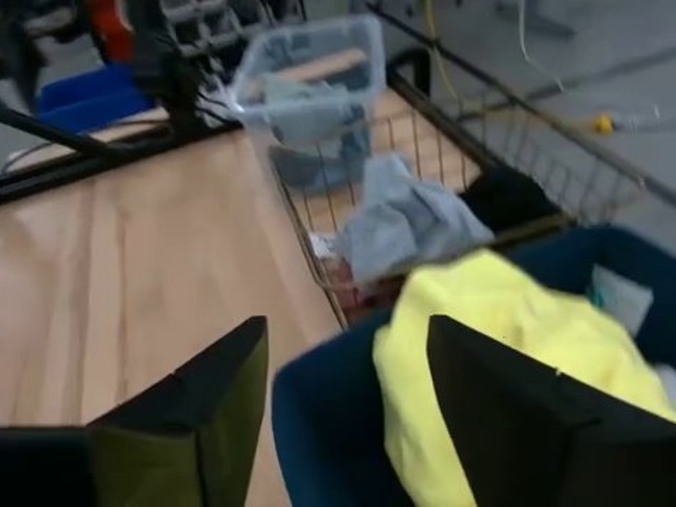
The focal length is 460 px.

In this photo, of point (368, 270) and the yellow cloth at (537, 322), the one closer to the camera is the yellow cloth at (537, 322).
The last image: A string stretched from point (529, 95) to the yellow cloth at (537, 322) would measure 91 inches.
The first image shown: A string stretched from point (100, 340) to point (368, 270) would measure 13 inches.
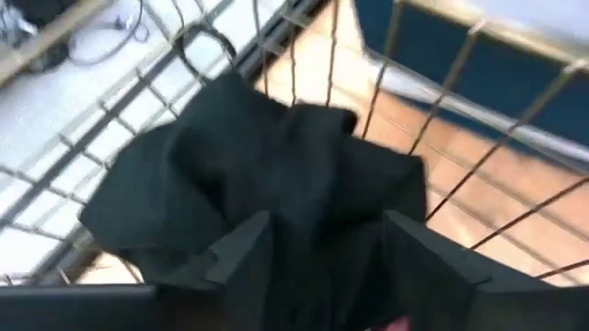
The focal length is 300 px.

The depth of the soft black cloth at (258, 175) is 5 inches.
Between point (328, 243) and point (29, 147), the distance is 71 inches.
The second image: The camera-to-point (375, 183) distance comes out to 5 inches.
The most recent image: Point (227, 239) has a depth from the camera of 3 inches.
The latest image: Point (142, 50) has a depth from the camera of 60 inches.
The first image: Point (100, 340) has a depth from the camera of 20 inches.
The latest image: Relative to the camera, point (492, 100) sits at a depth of 7 inches.
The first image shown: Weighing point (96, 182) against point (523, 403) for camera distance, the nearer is point (523, 403).
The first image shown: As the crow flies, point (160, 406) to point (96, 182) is 32 inches.
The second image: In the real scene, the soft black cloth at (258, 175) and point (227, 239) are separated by 2 inches, point to point.
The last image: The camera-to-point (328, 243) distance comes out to 5 inches.
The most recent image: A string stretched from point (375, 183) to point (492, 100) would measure 4 inches.
